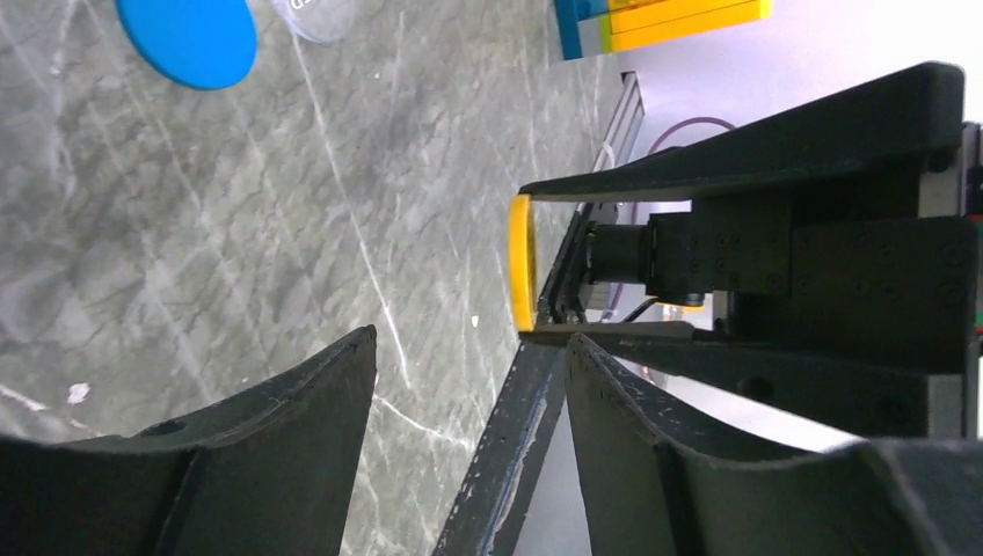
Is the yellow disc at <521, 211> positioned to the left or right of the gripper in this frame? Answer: right
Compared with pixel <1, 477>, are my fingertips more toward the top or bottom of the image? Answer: top
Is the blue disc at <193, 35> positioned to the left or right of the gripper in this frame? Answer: left
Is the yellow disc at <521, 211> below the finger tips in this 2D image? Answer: no
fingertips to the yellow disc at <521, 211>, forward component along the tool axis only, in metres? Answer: about 0.045 metres
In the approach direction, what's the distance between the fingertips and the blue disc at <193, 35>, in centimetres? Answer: about 11.0 centimetres
